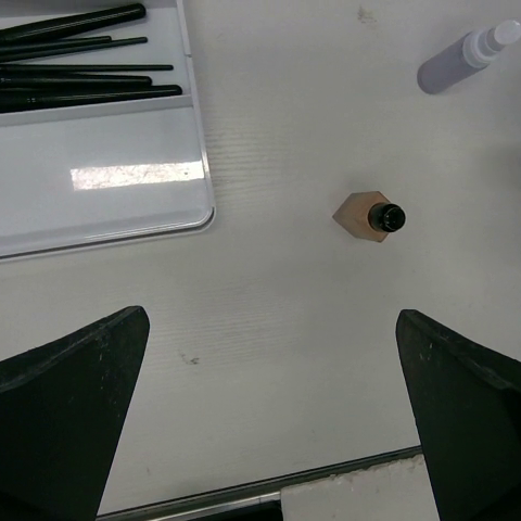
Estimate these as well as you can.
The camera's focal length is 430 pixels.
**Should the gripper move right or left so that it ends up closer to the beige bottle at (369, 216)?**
right

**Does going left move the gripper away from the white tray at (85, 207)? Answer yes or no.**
no

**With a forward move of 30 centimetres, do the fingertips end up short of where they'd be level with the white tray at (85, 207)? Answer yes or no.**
no

